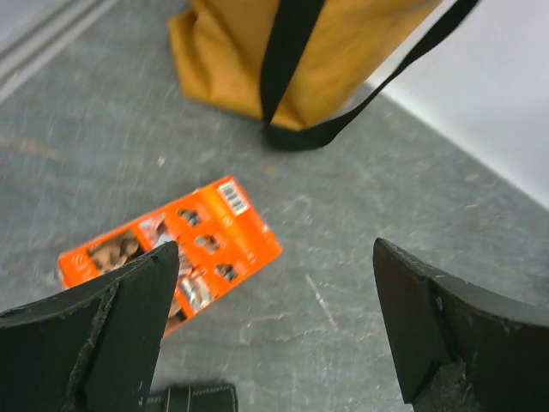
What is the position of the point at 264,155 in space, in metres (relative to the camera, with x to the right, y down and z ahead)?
(-0.019, -0.064, 0.420)

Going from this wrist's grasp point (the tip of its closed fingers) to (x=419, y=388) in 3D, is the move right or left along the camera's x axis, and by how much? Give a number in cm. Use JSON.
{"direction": "right", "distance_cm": 4.5}

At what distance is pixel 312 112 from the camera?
1.328 ft

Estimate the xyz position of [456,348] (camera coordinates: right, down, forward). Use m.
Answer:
(0.043, 0.034, 0.081)

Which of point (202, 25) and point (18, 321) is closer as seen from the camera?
point (18, 321)

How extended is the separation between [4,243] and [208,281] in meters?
0.168

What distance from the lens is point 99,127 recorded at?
343 mm

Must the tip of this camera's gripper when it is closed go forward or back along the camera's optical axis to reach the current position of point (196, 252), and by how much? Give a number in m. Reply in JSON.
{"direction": "forward", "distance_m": 0.161}

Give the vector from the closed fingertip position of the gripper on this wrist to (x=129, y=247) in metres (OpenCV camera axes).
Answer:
(-0.126, 0.015, 0.138)

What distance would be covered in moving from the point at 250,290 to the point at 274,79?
20.8 cm

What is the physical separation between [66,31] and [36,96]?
9.6cm

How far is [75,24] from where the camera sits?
377 millimetres

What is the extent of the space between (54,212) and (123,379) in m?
0.256

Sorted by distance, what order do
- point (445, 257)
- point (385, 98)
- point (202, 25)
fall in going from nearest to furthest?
1. point (202, 25)
2. point (445, 257)
3. point (385, 98)

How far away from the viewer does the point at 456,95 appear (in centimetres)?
56.8

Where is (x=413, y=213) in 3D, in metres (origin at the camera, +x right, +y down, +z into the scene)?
(0.199, 0.009, 0.498)

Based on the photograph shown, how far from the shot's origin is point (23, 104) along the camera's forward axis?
0.319 m

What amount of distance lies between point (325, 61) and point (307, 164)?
139 millimetres

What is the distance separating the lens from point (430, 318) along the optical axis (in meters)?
0.094

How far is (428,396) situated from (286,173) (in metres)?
0.343

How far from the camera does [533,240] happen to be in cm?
61.4

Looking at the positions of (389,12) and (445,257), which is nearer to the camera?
(389,12)

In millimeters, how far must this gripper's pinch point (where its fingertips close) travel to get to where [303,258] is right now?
242

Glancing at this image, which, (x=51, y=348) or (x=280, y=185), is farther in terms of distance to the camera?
(x=280, y=185)

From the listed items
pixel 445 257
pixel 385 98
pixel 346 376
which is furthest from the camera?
pixel 385 98

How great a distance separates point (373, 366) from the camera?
1.220ft

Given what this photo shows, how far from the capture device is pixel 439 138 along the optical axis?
606 mm
